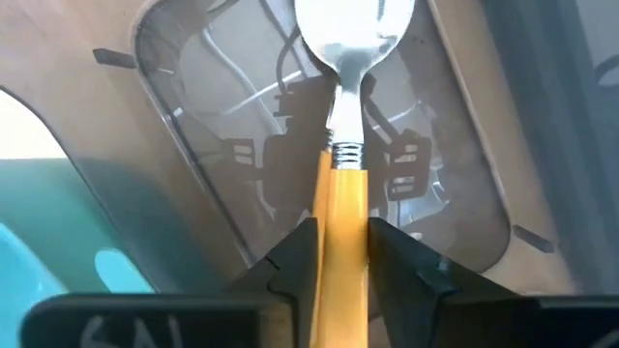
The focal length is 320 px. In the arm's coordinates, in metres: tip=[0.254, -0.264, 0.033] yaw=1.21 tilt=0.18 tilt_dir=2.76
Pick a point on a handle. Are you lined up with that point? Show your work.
Handle: at (342, 313)
Going straight down, the gripper lands at: (341, 230)
Offset right in the image ≈ 0.000 m
Offset up in the image ≈ -0.022 m
Image right, in the arm's axes = (cos(yaw), sin(yaw)) = (cos(1.21), sin(1.21)) = (0.353, 0.936)
Image up, in the arm's axes = (-sin(yaw), cos(yaw)) = (-0.936, 0.353)
Move = offset right × image right + offset up × image up = 0.000 × (0.353, 0.936) + (-0.022) × (-0.936, 0.353) = (0.021, -0.008) m
New position = tip + move = (0.254, -0.264) + (0.021, -0.008) = (0.275, -0.272) m
Length of the move = √(0.021² + (-0.008)²) = 0.022 m
Lined up (within 0.02 m)? 0.022 ≥ 0.02, so no
